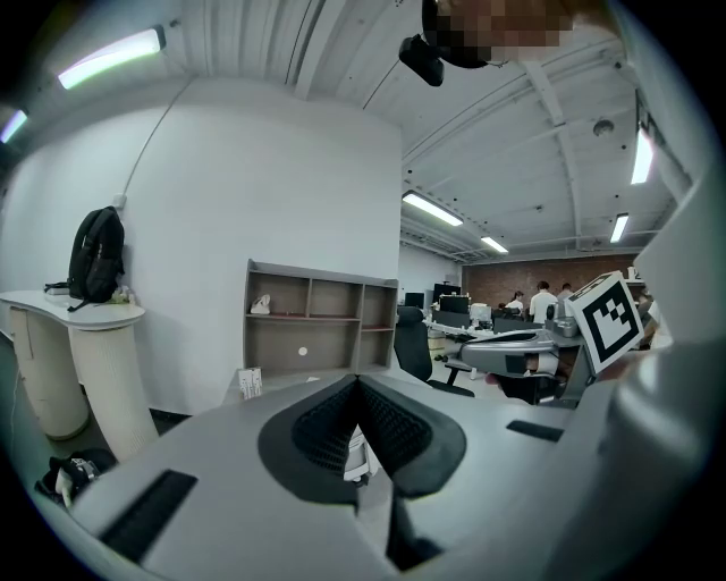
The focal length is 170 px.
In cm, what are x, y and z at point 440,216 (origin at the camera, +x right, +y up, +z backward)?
(120.8, 113.0, -234.9)

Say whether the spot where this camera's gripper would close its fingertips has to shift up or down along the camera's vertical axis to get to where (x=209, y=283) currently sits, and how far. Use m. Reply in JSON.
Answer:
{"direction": "up", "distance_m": 0.090}

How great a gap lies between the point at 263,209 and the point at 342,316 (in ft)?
2.578

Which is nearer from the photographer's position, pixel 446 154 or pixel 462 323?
pixel 446 154

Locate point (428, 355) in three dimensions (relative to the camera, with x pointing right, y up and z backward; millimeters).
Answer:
(634, -624, -1502)

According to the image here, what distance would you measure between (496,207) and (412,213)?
5.356ft

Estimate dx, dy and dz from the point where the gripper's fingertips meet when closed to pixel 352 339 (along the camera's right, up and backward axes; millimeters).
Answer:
(-66, -263, -949)

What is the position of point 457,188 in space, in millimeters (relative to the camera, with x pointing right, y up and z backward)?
(1537, 1619, -2283)

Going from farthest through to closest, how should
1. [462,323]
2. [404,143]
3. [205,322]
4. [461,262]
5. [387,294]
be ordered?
1. [461,262]
2. [462,323]
3. [404,143]
4. [387,294]
5. [205,322]

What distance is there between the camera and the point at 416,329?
1.570 metres

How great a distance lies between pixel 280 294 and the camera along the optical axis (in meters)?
0.896

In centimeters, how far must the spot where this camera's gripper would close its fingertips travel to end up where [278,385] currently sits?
85.5

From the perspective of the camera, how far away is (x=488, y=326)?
2.441 m

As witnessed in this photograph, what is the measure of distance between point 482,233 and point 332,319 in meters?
4.336

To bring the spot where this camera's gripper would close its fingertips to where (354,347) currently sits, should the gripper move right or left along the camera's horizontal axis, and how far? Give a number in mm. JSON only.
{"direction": "left", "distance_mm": 51}

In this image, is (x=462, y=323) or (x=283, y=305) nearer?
(x=283, y=305)

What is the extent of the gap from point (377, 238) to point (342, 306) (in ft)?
1.768

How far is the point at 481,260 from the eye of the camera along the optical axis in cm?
500.5

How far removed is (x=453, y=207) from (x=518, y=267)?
131.17 inches

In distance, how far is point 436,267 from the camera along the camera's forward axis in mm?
5110

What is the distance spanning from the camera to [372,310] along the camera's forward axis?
1.169m

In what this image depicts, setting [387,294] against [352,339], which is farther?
[387,294]

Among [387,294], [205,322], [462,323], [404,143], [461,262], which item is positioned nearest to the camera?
[205,322]

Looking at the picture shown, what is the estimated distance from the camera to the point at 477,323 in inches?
97.81

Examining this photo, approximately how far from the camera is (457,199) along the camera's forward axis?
257.2 centimetres

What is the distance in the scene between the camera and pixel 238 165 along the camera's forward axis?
74.6 cm

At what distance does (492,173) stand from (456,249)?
3259 mm
